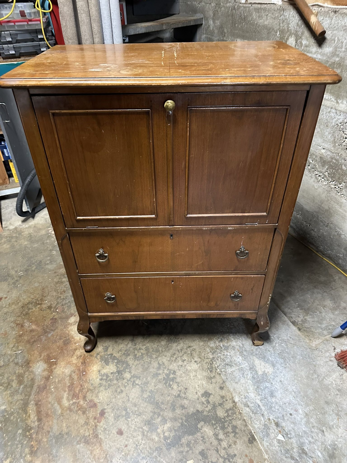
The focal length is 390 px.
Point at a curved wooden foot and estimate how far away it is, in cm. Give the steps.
Location: (260, 327)
Opposite edges: (255, 345), (266, 306)
Size in the image = √((266 - 255)² + (345 - 306)²) = 41 px
Real size ≈ 17.0 cm
Depth = focal length × real size / size in the image = 390 × 17.0 / 41 = 161.7 cm
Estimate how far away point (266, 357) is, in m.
1.65
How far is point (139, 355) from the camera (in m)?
1.67
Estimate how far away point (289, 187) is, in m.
1.27
